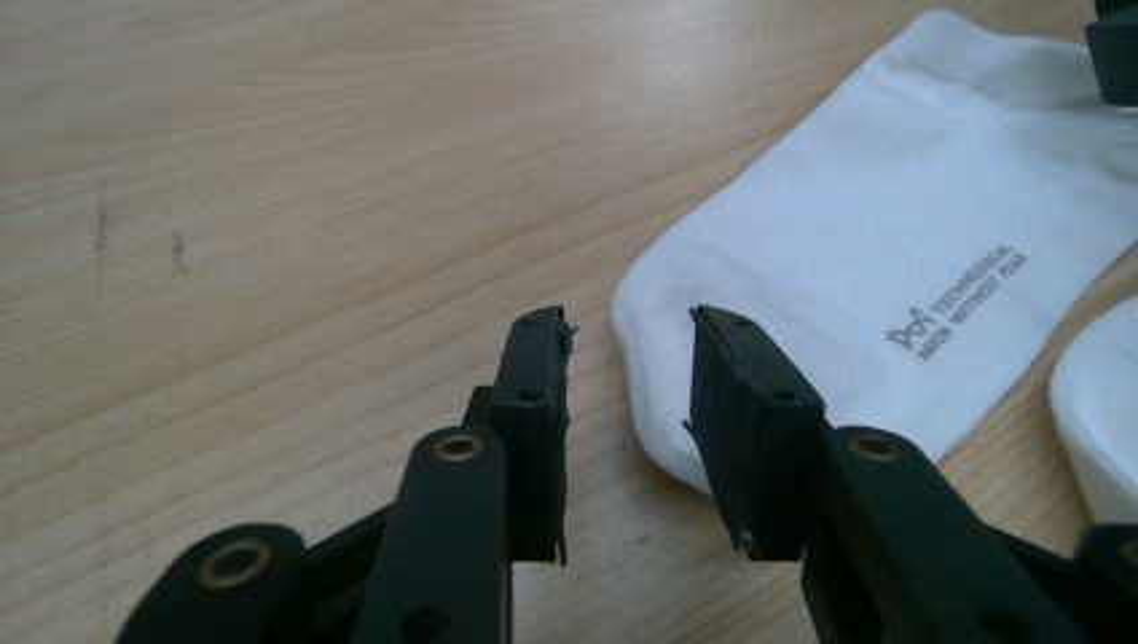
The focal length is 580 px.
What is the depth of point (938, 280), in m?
0.142
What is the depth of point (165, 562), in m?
0.121
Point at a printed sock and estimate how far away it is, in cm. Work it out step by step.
Location: (860, 269)
Opposite edges: (775, 145), (995, 402)
Size in pixels = √((995 − 775)² + (402 − 145)²) = 338 px
True size ≈ 8.4 cm
Distance from the camera = focal length × true size / size in pixels = 580 × 8.4 / 338 = 14.4 cm
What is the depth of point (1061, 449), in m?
0.122
